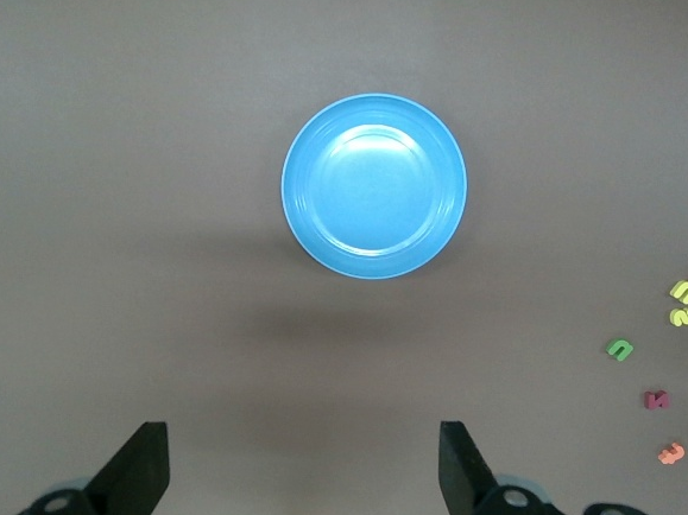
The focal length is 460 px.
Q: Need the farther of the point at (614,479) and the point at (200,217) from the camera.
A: The point at (614,479)
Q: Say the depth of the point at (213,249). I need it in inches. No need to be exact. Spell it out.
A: Twenty-one inches
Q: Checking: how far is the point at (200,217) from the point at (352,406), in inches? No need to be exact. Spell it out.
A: Twelve inches
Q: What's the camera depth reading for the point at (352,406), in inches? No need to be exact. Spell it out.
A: Twenty-three inches
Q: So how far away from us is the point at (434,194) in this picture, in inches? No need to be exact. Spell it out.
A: Twenty inches
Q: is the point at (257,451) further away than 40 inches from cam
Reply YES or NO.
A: NO
